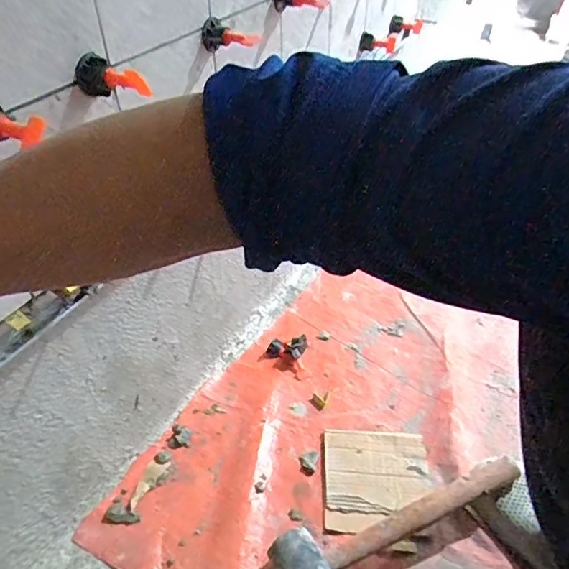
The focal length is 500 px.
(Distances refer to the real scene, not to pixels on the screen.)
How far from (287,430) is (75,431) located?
0.314m

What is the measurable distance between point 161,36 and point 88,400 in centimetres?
40.3

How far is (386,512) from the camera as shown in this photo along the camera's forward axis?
0.661m

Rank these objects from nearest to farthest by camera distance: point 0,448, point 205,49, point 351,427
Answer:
point 0,448 → point 205,49 → point 351,427

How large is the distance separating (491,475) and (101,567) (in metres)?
0.506

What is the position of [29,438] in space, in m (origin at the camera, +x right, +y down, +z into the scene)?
(-0.270, 0.164, 0.516)

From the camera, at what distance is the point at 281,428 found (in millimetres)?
760

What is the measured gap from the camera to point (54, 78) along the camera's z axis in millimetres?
401

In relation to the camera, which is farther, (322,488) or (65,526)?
(322,488)

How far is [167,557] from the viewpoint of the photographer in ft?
2.029

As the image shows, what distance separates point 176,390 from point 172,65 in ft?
1.502

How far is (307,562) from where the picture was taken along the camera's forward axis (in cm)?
56.4

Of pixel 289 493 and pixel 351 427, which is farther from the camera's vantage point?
pixel 351 427

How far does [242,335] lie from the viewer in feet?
2.939

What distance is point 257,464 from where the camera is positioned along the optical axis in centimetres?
71.2

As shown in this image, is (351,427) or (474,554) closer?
(474,554)

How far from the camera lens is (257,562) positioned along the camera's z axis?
2.019 feet

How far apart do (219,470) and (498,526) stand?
0.377 metres

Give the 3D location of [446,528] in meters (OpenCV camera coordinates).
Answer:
(0.212, 0.320, 0.650)

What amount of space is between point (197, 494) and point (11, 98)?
538mm

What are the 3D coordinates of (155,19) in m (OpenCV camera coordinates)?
(-0.120, -0.245, 0.472)

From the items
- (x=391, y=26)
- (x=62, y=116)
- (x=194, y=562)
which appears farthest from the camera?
(x=391, y=26)

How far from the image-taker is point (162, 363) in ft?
2.297
